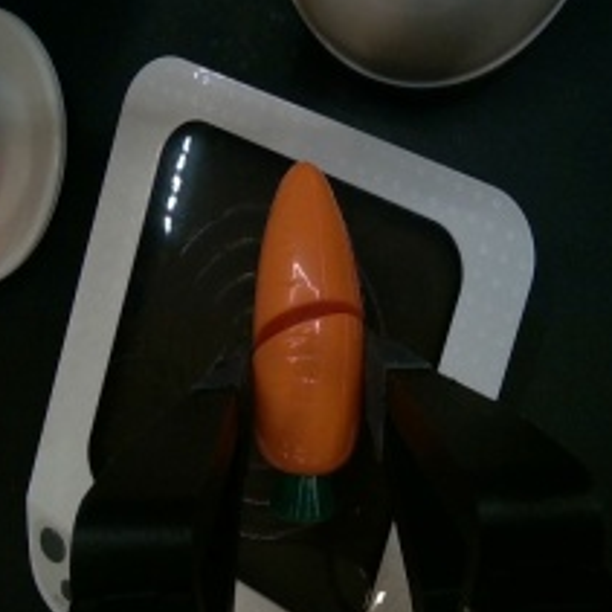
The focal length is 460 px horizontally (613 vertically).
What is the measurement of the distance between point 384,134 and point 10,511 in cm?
22.0

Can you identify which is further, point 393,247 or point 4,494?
point 4,494

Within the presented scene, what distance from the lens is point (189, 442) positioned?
8.9 centimetres

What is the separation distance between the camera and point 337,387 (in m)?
0.132

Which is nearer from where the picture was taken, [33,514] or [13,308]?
[33,514]

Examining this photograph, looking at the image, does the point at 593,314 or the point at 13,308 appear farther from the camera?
the point at 13,308

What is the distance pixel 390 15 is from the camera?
6.26 inches

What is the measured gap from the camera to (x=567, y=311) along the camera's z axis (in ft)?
0.559

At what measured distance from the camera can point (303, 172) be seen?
0.149 metres

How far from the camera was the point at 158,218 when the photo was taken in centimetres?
17.5

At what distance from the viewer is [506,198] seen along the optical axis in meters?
0.153

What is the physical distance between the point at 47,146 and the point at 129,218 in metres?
0.065

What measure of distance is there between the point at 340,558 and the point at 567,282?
112mm

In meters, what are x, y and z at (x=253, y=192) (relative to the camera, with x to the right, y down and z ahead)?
(-0.020, -0.032, 0.170)

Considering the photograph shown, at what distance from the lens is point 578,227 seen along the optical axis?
0.557ft

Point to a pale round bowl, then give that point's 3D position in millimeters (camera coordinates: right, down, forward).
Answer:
(439, 1), at (44, -75, 152)

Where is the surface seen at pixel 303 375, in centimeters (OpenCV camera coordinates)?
(-0.1, 1.5, 13.1)

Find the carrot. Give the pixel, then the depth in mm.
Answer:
(306, 291), 135 mm

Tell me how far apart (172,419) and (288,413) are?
40mm
